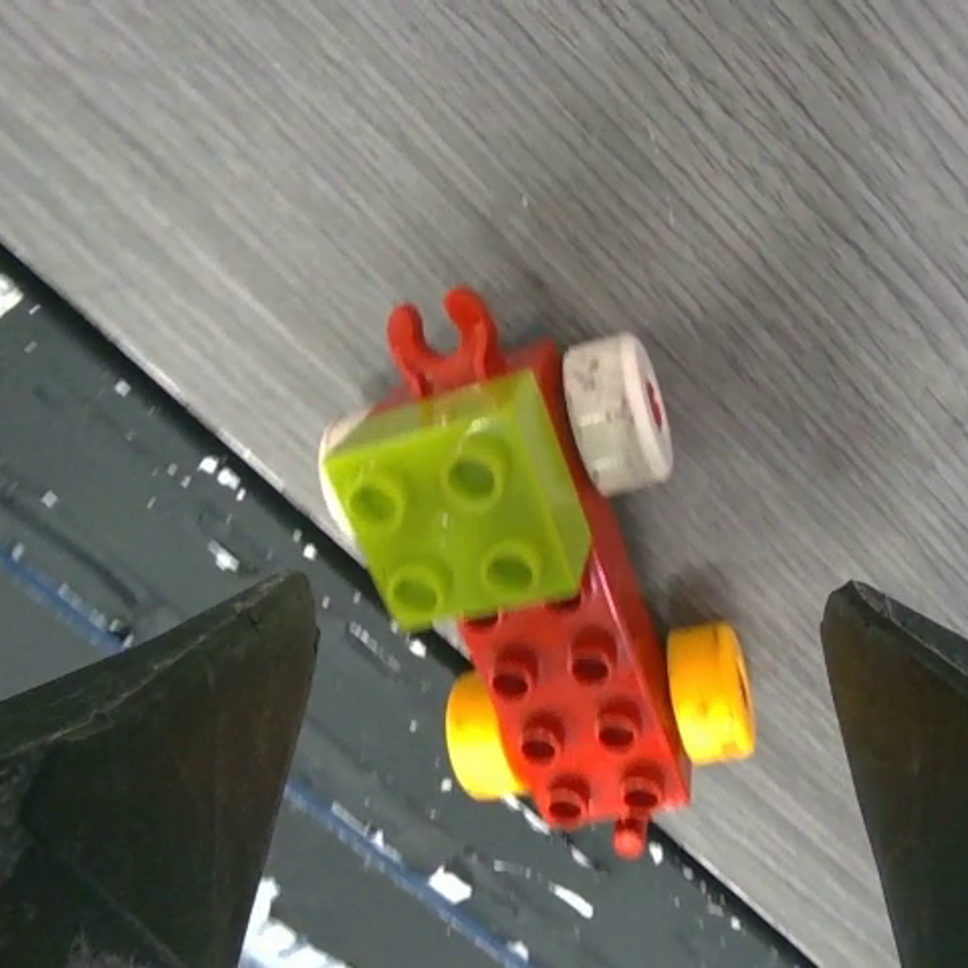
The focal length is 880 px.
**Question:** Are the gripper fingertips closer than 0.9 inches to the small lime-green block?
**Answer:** No

